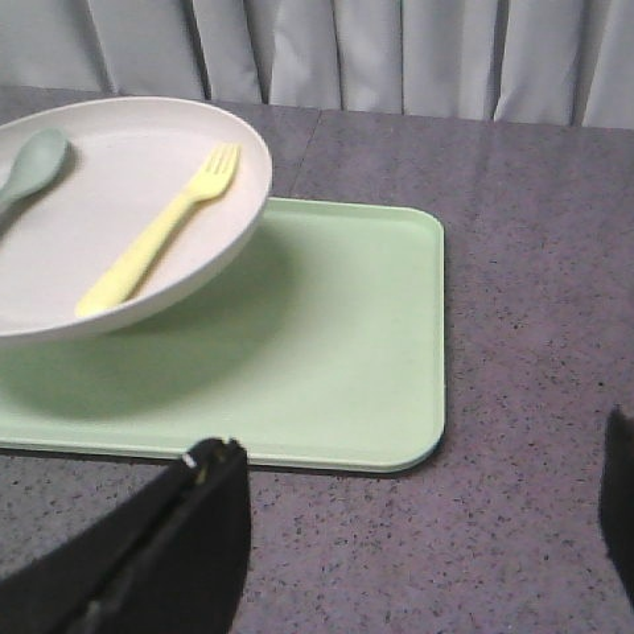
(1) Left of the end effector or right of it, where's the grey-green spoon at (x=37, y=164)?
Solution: left
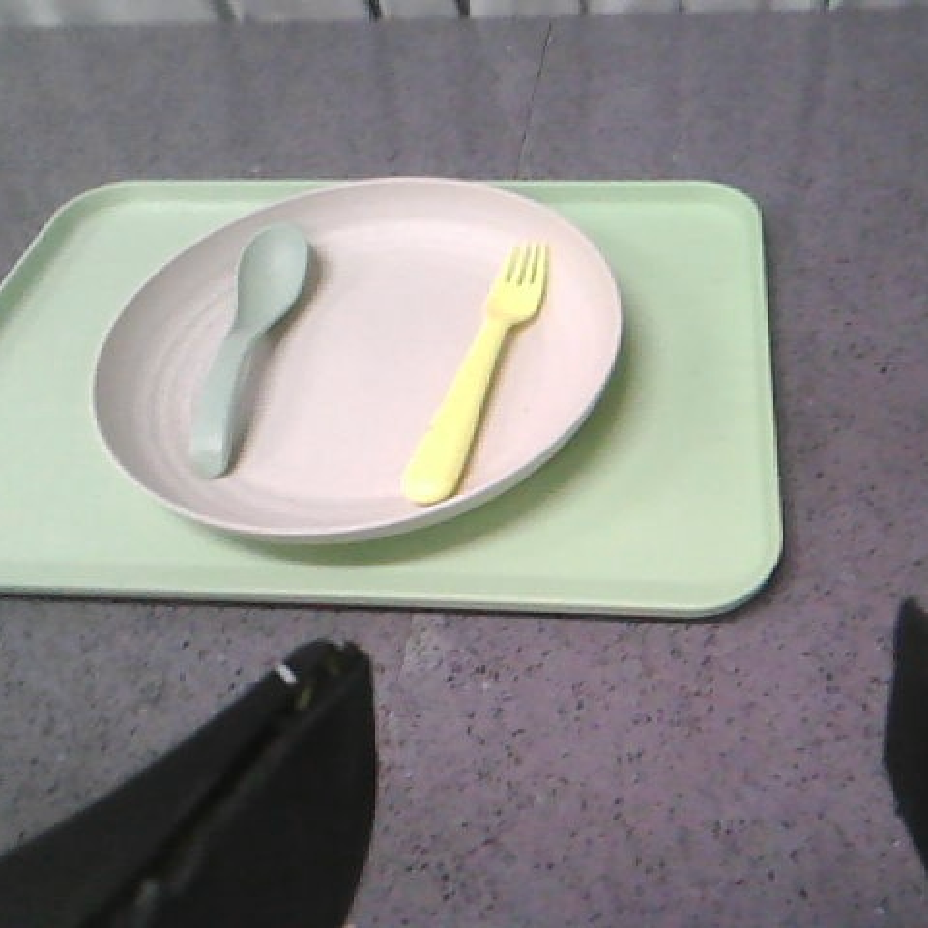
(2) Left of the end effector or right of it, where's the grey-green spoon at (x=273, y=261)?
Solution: left
